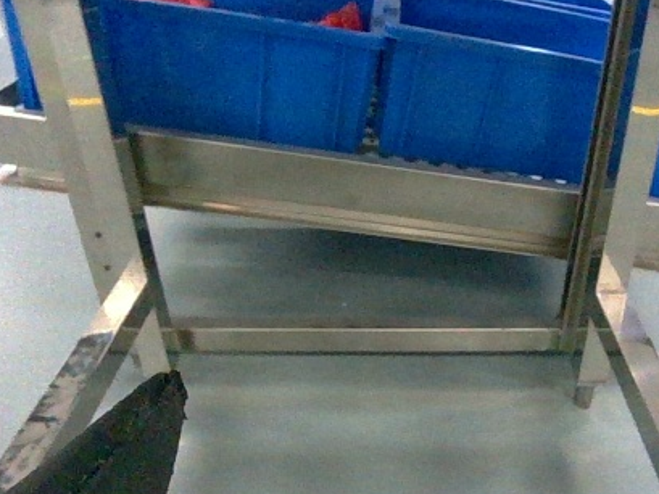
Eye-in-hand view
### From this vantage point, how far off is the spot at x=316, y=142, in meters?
0.868 m.

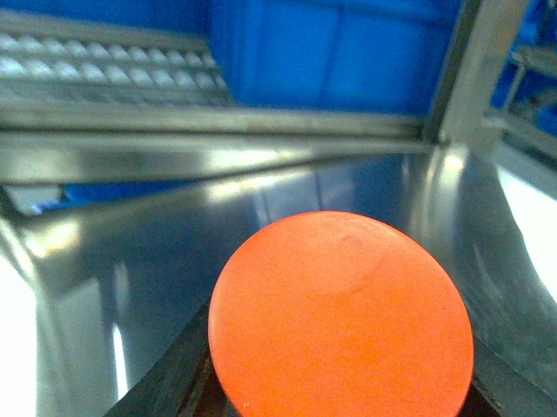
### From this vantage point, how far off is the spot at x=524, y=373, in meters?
0.269 m.

